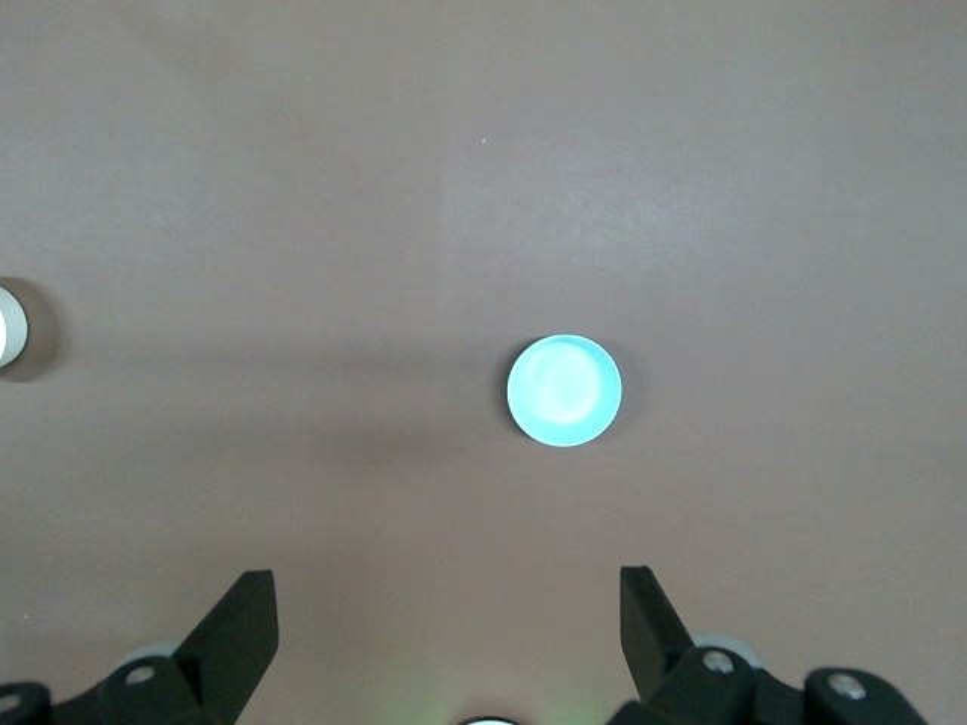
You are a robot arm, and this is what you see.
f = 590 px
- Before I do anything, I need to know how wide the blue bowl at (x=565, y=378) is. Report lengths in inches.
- 5 inches
